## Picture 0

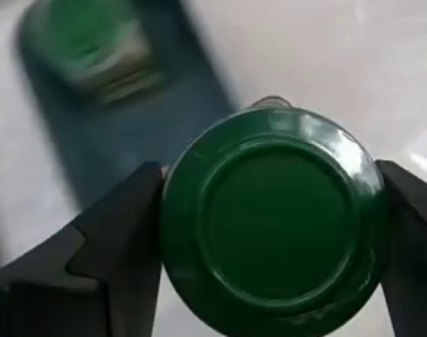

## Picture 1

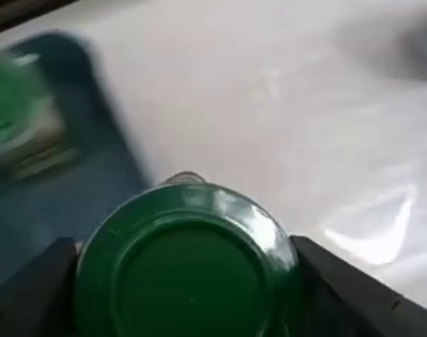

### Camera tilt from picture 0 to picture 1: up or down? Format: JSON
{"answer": "up"}

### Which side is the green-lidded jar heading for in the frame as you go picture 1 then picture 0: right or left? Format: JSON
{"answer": "right"}

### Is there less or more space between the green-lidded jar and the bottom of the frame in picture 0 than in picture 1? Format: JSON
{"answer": "more"}

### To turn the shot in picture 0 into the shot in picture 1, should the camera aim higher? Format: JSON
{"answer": "yes"}

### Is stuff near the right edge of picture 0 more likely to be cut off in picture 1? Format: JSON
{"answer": "no"}

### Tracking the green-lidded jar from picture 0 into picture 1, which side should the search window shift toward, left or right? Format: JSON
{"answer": "left"}

